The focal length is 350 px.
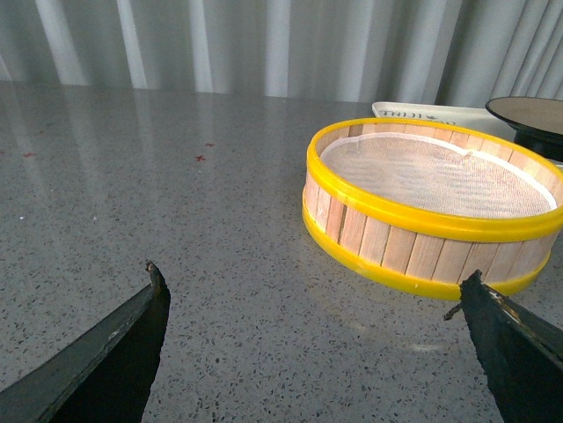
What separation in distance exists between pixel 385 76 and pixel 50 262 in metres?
0.67

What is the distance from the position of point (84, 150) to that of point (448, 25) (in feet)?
2.10

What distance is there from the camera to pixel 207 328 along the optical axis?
0.713 ft

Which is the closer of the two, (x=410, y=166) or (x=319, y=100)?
(x=410, y=166)

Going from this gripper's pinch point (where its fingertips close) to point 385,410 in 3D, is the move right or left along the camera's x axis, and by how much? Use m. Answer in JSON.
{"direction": "right", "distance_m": 0.045}

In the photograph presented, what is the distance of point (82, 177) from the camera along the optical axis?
0.38 metres

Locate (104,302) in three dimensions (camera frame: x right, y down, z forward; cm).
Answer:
(-11.7, 5.7, 23.1)

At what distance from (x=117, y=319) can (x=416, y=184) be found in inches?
12.41

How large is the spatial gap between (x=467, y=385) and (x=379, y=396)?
0.05 metres

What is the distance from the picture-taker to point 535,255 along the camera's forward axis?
0.799 feet

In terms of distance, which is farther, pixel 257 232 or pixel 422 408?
pixel 257 232

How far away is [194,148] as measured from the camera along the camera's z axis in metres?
0.47

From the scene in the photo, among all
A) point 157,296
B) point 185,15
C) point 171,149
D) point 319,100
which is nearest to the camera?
point 157,296

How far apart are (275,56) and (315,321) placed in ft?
1.97

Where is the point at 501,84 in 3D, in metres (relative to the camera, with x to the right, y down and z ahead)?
(0.432, -0.259, 0.681)

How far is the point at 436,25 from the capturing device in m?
0.62

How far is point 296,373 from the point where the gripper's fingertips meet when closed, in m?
0.11

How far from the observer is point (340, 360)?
0.661 ft

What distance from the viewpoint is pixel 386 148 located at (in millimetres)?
398

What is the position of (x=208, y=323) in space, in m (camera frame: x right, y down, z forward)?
(-0.046, 0.067, 0.220)

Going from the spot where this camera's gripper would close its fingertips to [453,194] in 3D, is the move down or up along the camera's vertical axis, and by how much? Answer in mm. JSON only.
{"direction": "up", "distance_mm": 42}

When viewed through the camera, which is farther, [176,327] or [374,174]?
[374,174]

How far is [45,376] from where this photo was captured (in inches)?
2.48

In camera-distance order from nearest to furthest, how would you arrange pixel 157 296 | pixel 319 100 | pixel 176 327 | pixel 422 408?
pixel 157 296
pixel 422 408
pixel 176 327
pixel 319 100

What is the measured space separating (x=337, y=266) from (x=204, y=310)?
0.11 m

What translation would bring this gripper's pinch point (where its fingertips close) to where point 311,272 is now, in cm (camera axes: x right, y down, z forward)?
(1.4, 2.1, 16.5)

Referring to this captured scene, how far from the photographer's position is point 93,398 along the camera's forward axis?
0.216 feet
